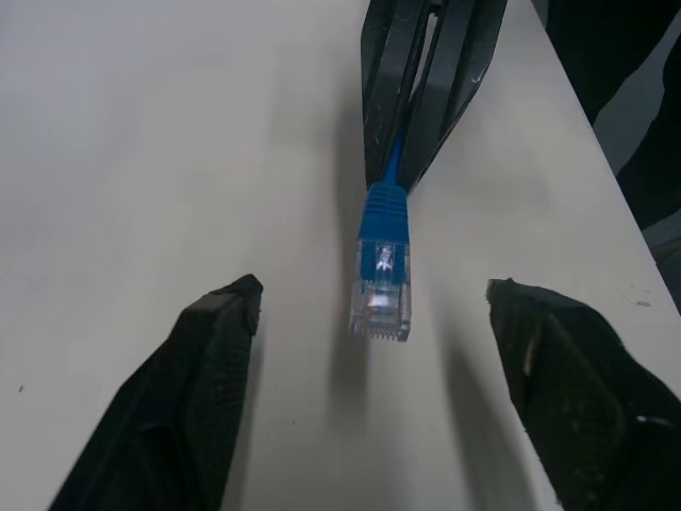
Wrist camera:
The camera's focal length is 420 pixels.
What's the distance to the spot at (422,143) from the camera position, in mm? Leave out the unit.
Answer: 114
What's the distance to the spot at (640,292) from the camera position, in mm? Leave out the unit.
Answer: 142
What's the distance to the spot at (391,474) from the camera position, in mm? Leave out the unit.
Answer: 109
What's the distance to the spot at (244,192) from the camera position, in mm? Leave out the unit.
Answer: 169
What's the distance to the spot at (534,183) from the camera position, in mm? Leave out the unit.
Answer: 170
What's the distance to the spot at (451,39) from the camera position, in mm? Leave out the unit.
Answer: 113
